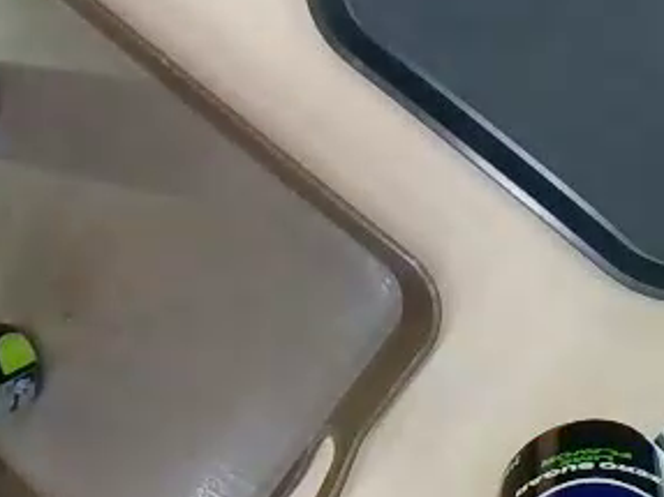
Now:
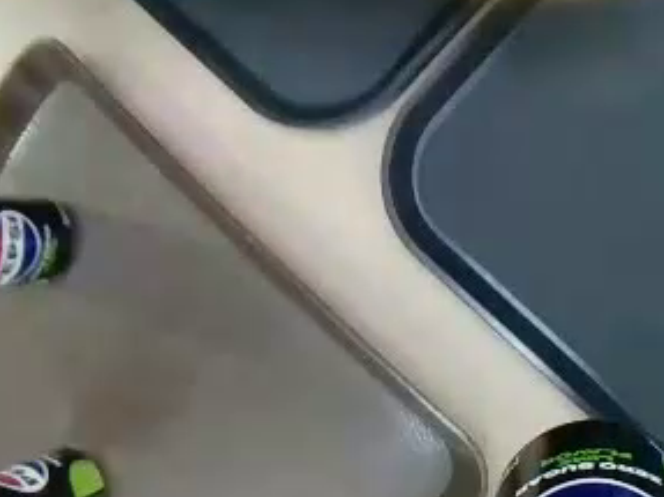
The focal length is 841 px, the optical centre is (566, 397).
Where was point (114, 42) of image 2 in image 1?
out of view
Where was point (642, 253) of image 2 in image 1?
[603, 41]
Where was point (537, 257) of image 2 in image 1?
[485, 54]
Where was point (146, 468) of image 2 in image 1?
[83, 337]
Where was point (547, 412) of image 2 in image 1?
[506, 229]
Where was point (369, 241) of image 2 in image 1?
[297, 55]
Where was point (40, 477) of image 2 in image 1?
out of view
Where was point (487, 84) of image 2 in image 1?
out of view
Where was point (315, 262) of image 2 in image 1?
[241, 85]
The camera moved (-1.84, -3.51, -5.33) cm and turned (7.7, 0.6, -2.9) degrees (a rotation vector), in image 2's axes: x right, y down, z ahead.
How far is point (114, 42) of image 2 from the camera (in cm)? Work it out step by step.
Same point in image 1: out of view, so can't triangulate
Estimated depth ≈ 41.6 cm
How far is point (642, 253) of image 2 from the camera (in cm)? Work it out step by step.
Same point in image 1: (603, 41)
Lens distortion: too large to triangulate
Estimated depth ≈ 41.8 cm
